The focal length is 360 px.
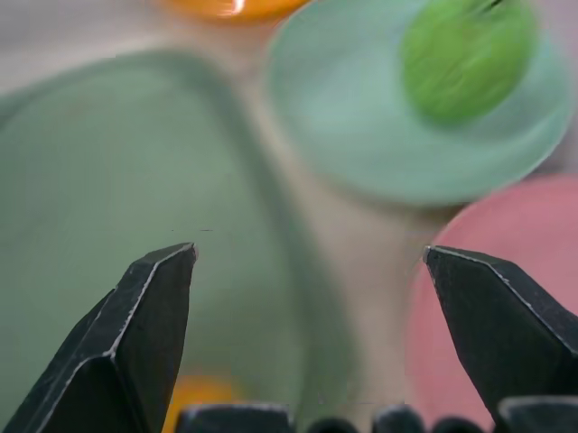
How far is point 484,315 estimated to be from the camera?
77 mm

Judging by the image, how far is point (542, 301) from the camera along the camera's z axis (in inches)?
2.63

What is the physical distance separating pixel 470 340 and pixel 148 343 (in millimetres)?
71

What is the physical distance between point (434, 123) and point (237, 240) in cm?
14.4

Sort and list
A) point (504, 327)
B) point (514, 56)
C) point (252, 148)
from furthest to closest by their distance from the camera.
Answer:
1. point (252, 148)
2. point (514, 56)
3. point (504, 327)

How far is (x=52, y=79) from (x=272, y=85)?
16.2cm

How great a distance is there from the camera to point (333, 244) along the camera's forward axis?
20.3 cm

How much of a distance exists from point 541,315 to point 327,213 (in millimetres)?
151

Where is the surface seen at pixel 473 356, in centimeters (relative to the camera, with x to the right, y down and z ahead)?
(4.4, 3.3, 8.2)

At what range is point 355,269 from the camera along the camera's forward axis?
0.197m

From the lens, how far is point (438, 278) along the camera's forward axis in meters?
0.098

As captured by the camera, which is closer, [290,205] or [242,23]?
[290,205]

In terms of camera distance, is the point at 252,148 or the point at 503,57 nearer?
the point at 503,57

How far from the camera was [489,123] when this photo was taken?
9.01 inches

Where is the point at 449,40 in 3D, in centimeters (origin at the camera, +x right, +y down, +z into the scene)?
(8.8, -9.5, 19.1)

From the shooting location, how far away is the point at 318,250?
0.664ft

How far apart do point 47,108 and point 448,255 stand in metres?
0.272

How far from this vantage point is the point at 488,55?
0.181 meters

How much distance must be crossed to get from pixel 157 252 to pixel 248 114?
17.3cm

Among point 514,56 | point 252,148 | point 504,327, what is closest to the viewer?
point 504,327

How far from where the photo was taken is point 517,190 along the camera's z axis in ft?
0.627

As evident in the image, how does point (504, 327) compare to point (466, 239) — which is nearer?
point (504, 327)

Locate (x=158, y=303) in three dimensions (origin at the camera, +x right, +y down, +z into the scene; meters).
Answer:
(-0.026, 0.018, 0.073)
